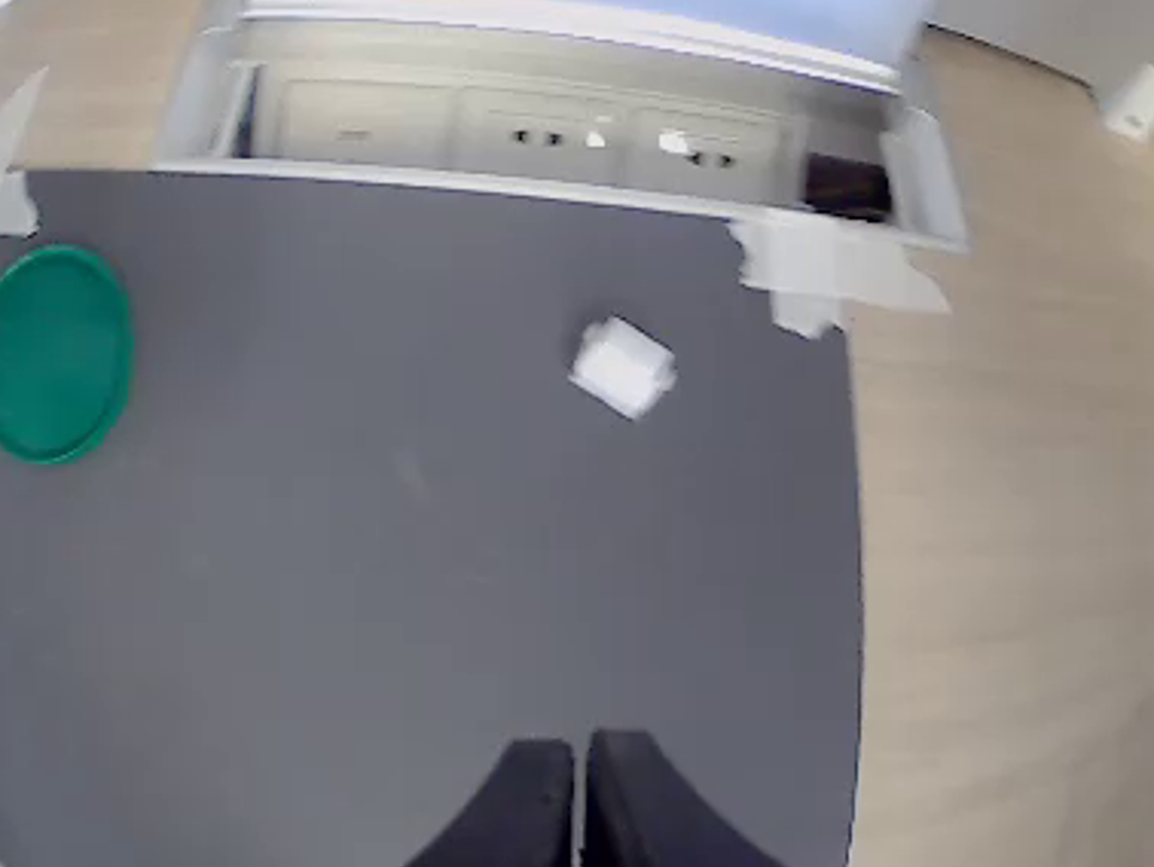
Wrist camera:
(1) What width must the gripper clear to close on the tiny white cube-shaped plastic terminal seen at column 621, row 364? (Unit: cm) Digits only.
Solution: 3.0
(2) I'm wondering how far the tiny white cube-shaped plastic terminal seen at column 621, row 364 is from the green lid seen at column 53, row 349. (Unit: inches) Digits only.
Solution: 8.4
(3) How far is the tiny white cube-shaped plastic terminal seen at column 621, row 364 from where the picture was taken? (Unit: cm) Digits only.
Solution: 28.9
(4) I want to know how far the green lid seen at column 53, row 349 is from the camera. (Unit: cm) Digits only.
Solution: 25.0
